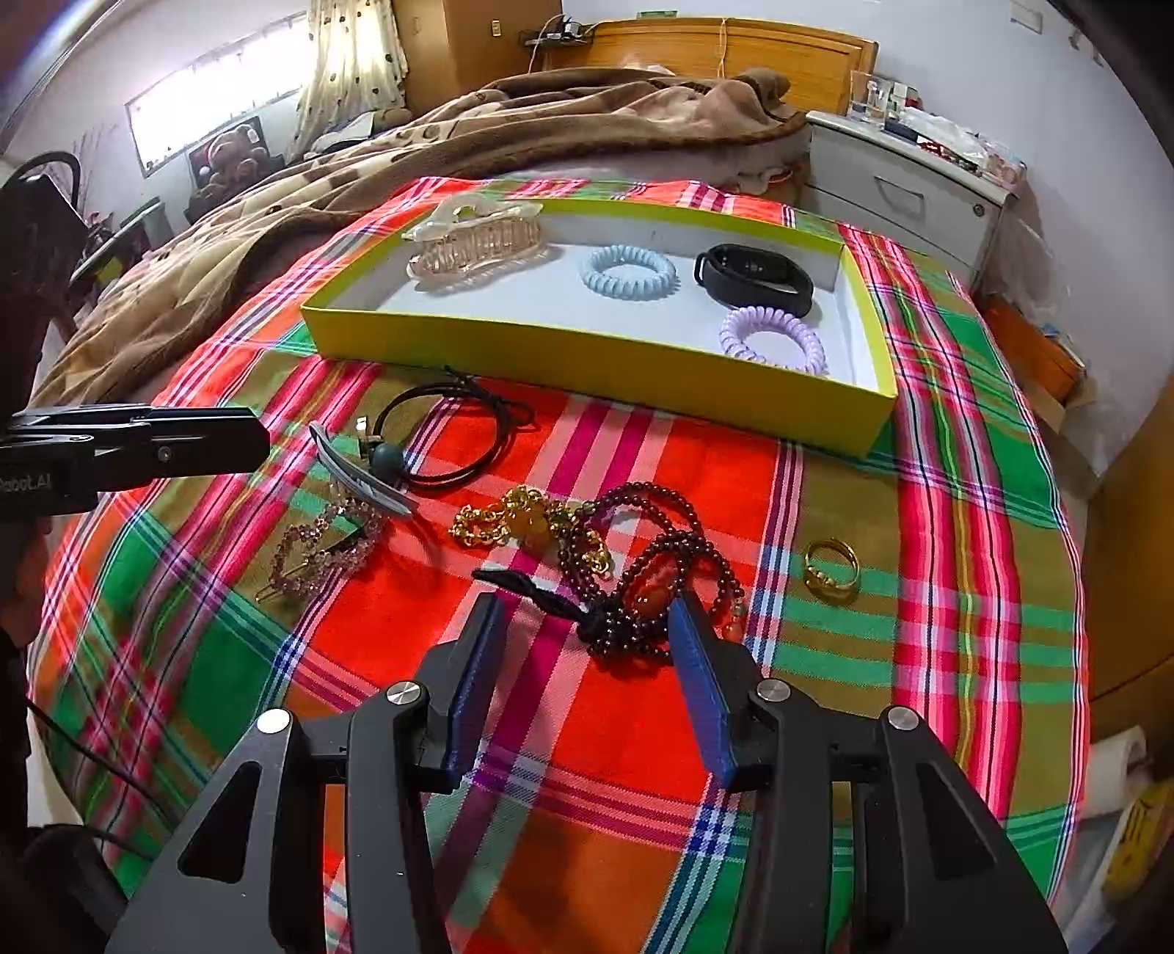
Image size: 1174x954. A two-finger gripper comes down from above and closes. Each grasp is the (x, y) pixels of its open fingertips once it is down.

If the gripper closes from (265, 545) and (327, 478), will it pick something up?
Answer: No

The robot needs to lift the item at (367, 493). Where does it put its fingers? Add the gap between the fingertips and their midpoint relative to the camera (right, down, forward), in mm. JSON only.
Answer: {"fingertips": [[340, 534], [398, 470]], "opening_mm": 31, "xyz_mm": [-75, 3, 146]}

